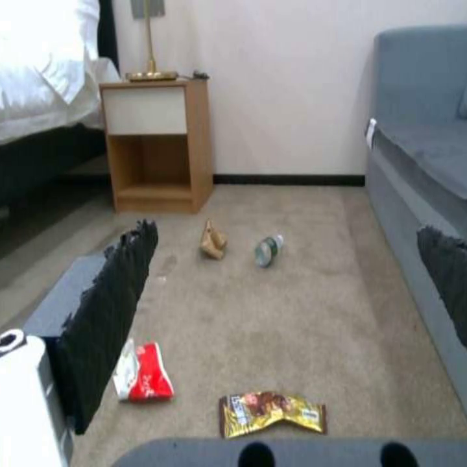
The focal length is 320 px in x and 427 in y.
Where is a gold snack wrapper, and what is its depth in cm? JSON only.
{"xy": [246, 414], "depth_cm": 60.0}
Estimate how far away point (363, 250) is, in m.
1.136
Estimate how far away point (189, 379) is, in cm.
68.4
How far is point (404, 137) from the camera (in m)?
1.019
